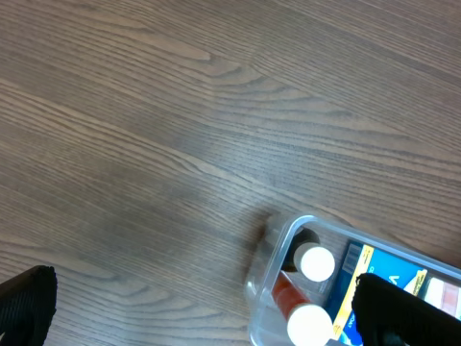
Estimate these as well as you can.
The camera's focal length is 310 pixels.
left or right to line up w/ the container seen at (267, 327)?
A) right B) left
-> A)
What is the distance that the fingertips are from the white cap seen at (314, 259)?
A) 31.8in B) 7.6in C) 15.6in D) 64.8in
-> B)
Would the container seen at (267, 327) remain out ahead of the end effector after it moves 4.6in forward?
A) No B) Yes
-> B)
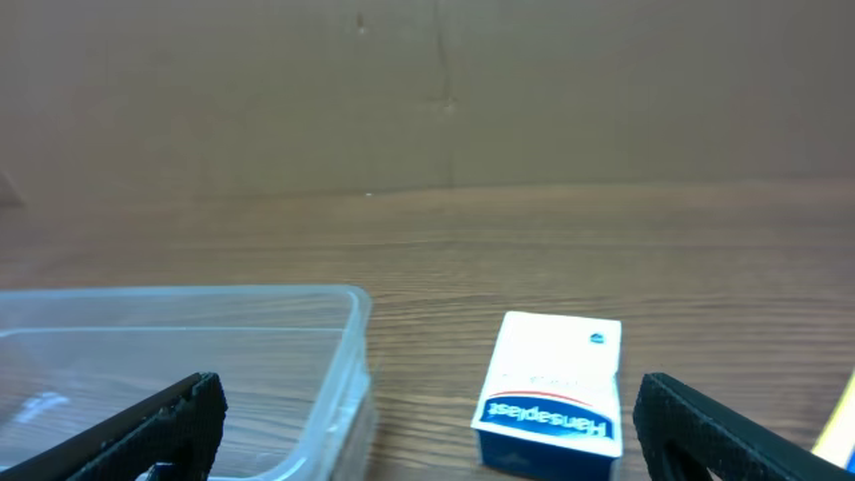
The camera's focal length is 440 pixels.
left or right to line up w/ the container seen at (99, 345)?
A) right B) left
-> B)
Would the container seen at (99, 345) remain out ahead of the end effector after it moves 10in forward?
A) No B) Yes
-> A)
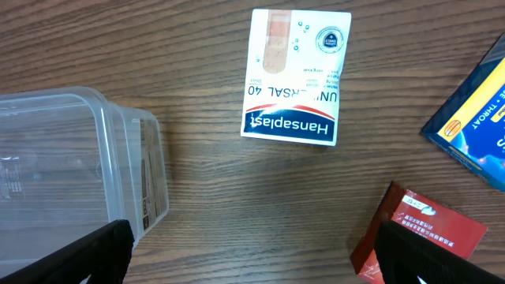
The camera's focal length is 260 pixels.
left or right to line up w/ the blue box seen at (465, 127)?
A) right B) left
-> A)
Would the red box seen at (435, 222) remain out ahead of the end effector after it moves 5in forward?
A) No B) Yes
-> A)
